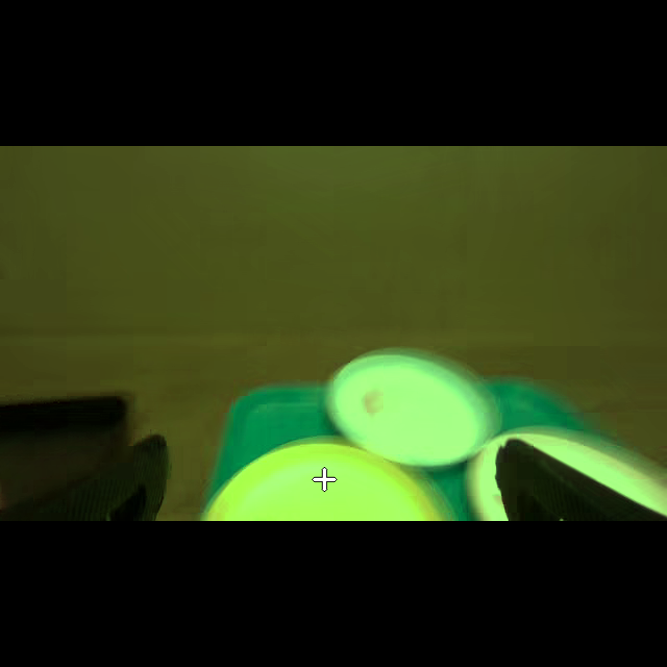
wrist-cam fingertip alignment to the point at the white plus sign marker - 0.3 in to the left / 7.5 in down
